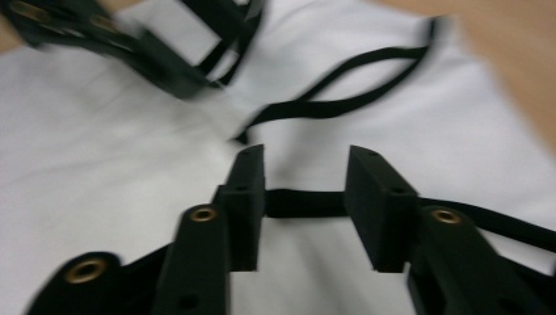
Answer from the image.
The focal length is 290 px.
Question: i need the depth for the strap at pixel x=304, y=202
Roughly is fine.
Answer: roughly 147mm

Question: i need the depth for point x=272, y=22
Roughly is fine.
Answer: roughly 219mm

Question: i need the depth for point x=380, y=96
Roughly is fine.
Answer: roughly 184mm

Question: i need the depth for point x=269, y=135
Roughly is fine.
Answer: roughly 168mm

